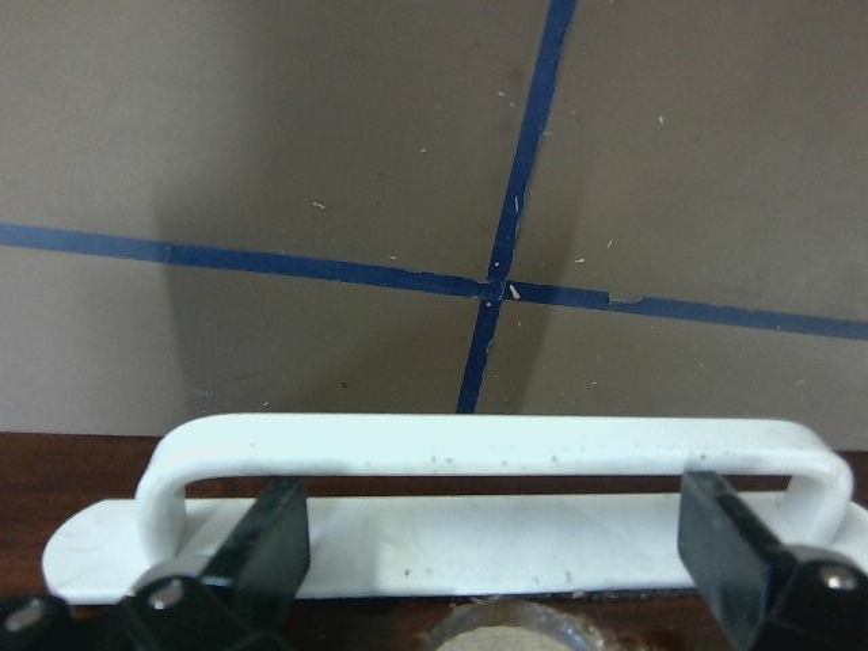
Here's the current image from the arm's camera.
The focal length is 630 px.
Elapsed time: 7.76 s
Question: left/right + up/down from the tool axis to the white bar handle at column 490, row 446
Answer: 0.1 cm left / 1.4 cm up

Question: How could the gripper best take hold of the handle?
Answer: Close the jaws around its raised bar

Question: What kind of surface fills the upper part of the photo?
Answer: A flat grey-brown surface with blue lines

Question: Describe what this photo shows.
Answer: A white handle with a raised bar and a flat backing plate lies across the lower part of the view, against a dark reddish-brown surface. Two black gripper fingers reach in near its ends. Beyond it is a grey-brown surface crossed by blue lines and dotted with small pale specks.

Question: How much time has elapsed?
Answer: 7.76 s

